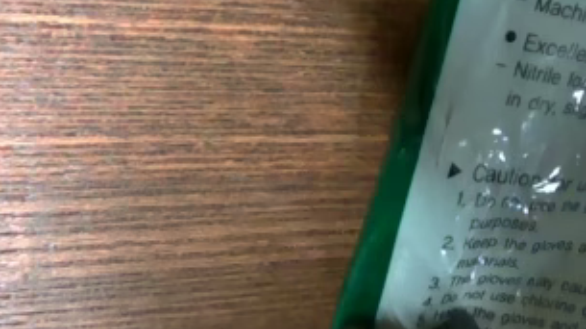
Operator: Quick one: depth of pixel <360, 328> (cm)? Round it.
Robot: 9 centimeters
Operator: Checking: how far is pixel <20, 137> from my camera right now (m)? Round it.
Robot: 0.08 meters
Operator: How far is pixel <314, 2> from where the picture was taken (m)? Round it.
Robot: 0.08 meters
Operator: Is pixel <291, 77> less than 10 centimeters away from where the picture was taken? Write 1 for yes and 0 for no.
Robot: 1
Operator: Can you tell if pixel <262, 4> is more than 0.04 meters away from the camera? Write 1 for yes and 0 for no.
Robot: 1
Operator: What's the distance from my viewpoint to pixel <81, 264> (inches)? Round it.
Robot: 4 inches
